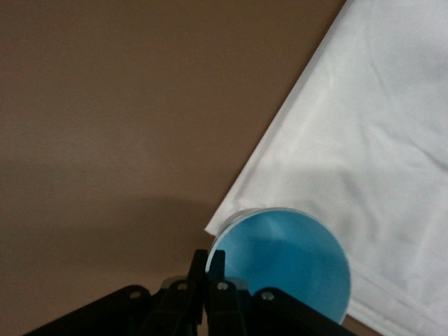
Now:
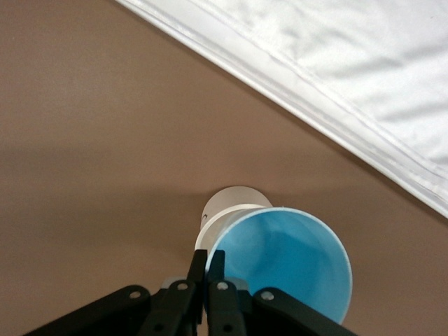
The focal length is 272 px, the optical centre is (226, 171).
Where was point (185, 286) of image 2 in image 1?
on the gripper
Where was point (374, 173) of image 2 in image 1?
out of view
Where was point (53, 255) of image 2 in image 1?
out of view
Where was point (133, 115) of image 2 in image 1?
out of view
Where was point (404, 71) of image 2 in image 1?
out of view
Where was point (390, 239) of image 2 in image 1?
out of view
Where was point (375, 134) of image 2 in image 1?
out of view
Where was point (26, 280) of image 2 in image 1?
out of view
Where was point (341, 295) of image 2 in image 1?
moved
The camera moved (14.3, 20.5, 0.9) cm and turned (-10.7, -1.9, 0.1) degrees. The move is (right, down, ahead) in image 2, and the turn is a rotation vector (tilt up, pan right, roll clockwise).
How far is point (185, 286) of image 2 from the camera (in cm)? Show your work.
Match in image 1: it moves with the camera, so can't triangulate
Depth by eye ≈ 11.7 cm
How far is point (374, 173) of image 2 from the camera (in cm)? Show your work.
Match in image 1: out of view, so can't triangulate
Depth by eye ≈ 32.8 cm
